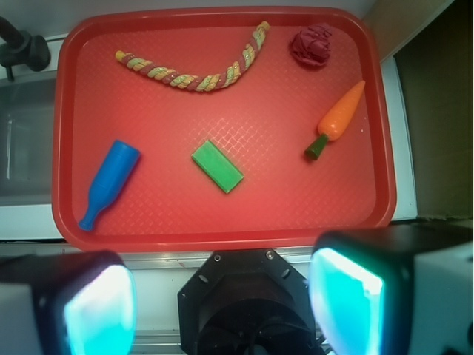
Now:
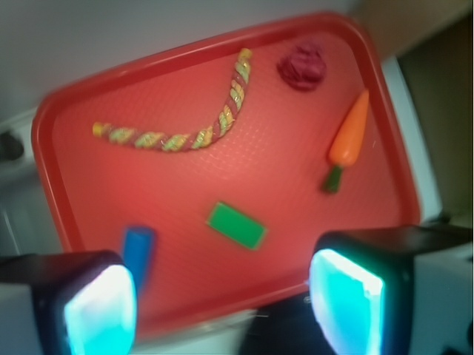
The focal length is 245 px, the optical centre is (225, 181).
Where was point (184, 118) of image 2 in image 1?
[196, 64]
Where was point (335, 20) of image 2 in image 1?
[346, 18]
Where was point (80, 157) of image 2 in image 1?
[96, 75]
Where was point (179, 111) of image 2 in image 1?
[194, 58]
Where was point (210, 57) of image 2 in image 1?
[233, 22]
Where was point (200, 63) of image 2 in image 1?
[223, 25]
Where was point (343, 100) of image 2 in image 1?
[340, 84]
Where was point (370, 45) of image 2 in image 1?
[373, 46]
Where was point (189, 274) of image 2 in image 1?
[160, 204]
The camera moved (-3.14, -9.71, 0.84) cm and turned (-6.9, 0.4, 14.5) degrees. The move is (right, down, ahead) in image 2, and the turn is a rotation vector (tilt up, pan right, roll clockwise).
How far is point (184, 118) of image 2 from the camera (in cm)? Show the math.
Same point in image 1: (196, 64)
Lens distortion: small
Corrected for the turn = (196, 64) rotated by (6.9, -0.4, -14.5) degrees = (158, 38)
Shift in y = 38 - 118 = -80 px
Pixels from centre = 38 - 181 = -143 px
Depth = (focal length × move down - pixels from centre × move ahead) / shift = (245 × (-9.71) - (-143) × 0.84) / (-80) = (-2378.95 - (-120.12)) / (-80) = -2258.83 / (-80) = 28.2 cm
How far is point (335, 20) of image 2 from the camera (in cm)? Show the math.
Same point in image 1: (346, 18)
Lens distortion: too large to triangulate
Depth by eye ≈ 26.3 cm
